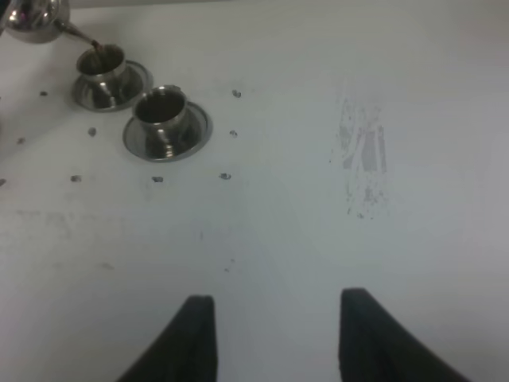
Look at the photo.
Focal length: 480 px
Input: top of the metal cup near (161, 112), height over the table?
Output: 4.3 cm.
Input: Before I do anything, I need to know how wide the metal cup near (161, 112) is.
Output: 4.8 cm.
